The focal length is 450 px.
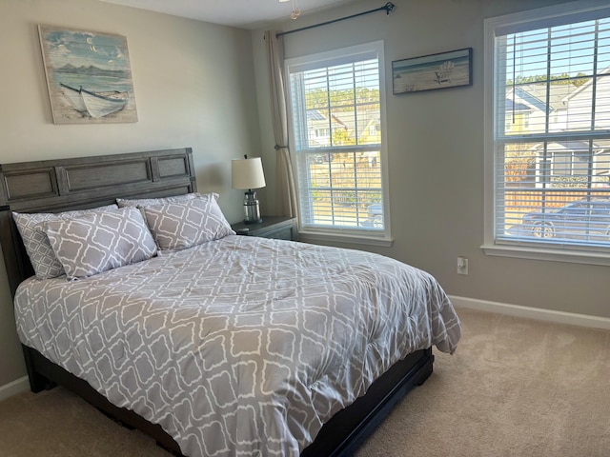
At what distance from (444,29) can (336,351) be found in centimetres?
252

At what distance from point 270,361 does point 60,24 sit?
263 centimetres

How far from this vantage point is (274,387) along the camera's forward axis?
1508mm

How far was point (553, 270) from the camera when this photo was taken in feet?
10.2

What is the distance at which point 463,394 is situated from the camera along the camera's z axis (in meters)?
2.41

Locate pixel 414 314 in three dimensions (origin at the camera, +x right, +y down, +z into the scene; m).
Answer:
(0.56, 0.44, 2.32)

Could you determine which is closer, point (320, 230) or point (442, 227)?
point (442, 227)

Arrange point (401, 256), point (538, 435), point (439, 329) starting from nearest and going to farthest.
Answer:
point (538, 435)
point (439, 329)
point (401, 256)

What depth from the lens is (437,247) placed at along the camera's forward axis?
3.58m

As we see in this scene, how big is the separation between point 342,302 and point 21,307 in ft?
6.23

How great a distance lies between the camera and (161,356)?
1809mm

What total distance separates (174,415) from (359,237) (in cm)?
252

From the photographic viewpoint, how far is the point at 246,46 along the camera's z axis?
4168mm

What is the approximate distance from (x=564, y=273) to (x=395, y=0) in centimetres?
230

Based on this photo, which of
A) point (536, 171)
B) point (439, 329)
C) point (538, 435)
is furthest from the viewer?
point (536, 171)

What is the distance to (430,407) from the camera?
7.64 feet

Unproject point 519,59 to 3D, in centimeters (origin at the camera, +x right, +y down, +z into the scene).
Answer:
(142, -112, 299)

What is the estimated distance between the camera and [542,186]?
3.08 metres

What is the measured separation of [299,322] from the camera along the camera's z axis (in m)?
1.76

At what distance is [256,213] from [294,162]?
636 millimetres

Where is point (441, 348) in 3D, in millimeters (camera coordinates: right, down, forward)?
(774, 682, 2562)

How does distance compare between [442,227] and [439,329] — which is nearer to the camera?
[439,329]
